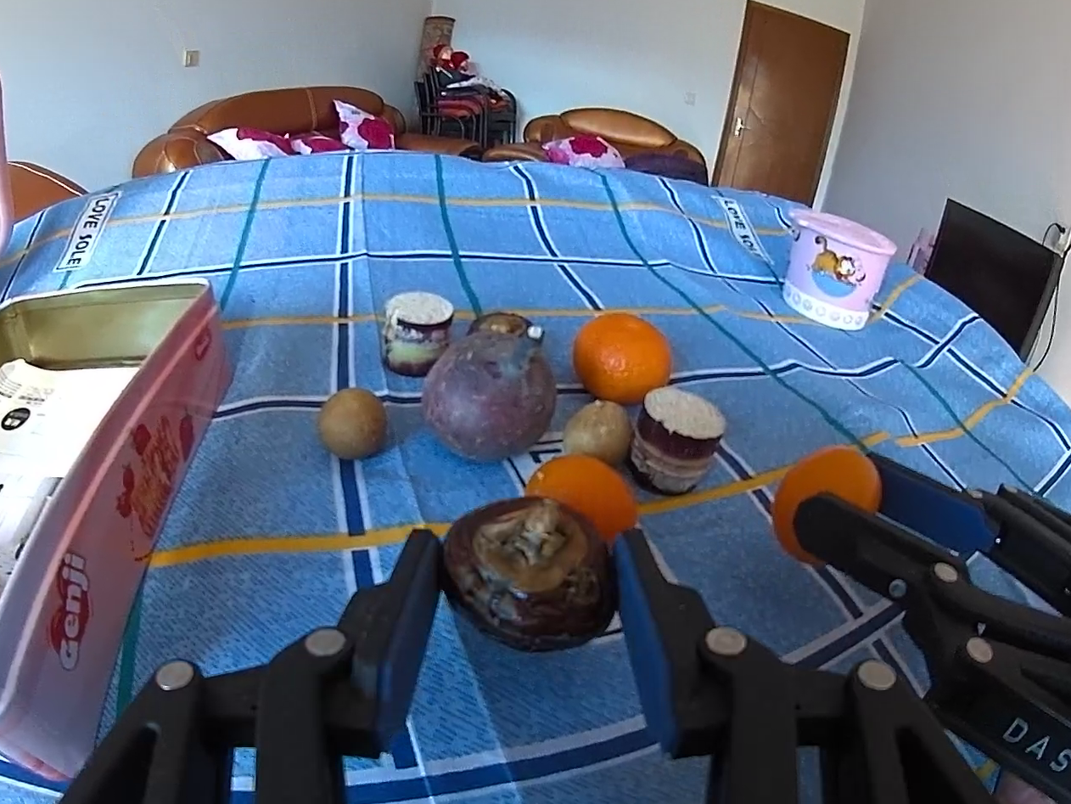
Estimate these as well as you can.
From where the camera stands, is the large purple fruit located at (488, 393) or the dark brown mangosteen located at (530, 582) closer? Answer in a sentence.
Depth-wise, of the large purple fruit located at (488, 393) and the dark brown mangosteen located at (530, 582), the nearer is the dark brown mangosteen.

